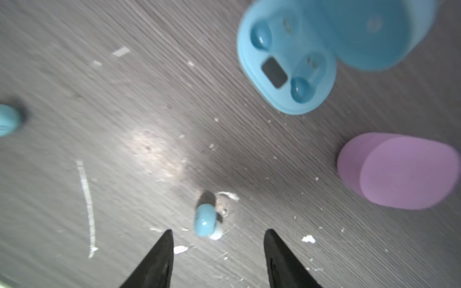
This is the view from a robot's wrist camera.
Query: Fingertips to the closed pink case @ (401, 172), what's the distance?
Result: That's about 0.107 m.
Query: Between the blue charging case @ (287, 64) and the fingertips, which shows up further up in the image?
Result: In the image, the blue charging case @ (287, 64) appears further up.
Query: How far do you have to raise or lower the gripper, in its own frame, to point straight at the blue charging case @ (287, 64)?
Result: The gripper should go 0.085 m up.
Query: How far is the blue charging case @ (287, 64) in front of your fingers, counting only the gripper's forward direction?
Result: About 0.032 m.
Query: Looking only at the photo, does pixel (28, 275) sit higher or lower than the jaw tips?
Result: Pixel (28, 275) is lower in the photo.
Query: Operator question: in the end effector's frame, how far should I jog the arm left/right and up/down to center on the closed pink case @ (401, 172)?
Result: Move 0.100 m right and 0.035 m up.
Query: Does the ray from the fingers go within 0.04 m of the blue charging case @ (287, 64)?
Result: no
